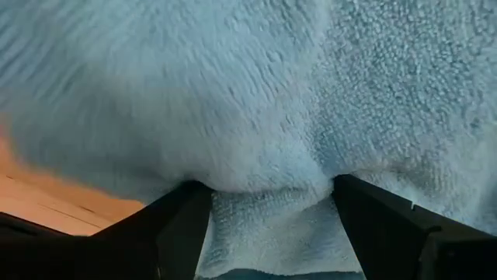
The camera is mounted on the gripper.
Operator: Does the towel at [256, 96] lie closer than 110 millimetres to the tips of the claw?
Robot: Yep
